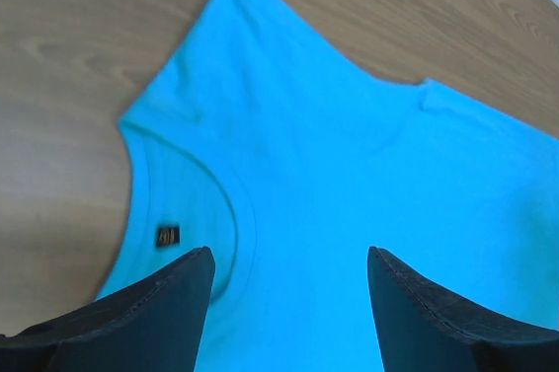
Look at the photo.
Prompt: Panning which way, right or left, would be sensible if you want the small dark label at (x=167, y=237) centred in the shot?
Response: left

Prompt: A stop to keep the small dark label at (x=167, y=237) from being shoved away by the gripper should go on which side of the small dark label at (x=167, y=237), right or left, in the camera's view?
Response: left

